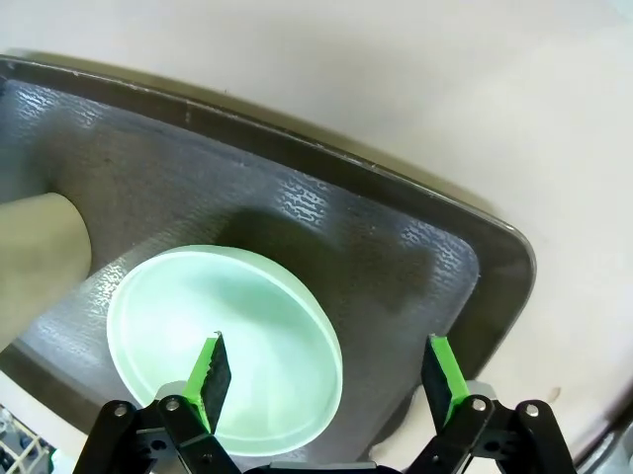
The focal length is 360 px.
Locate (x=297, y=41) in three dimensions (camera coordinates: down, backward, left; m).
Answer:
(-0.098, -0.155, 0.011)

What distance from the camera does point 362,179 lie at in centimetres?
15.7

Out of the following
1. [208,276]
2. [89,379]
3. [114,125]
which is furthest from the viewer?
[89,379]

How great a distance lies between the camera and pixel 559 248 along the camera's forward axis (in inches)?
6.73

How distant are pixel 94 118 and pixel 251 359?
16.5 cm

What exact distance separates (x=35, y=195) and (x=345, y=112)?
0.217m

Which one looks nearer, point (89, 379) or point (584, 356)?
point (584, 356)

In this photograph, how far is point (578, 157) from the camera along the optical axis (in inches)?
6.06

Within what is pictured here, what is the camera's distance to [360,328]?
0.196 metres

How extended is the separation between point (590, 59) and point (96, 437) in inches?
10.37

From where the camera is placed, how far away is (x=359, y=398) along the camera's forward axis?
0.213 meters

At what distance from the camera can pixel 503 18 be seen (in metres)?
0.137

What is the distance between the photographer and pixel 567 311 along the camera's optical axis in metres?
0.182

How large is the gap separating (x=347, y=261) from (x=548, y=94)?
138 millimetres

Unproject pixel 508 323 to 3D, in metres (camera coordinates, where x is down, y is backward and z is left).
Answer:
(0.039, -0.159, -0.093)

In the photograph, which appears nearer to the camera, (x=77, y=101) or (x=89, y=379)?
(x=77, y=101)

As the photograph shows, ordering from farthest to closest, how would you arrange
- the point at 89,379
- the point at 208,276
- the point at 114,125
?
the point at 89,379 > the point at 114,125 > the point at 208,276

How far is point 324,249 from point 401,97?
85 mm

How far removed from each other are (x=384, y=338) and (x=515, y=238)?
9.2cm

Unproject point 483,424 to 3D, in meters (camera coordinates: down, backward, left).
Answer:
(0.051, -0.086, -0.046)

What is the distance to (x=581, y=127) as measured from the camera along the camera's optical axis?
0.148 metres

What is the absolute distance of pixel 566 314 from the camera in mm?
183
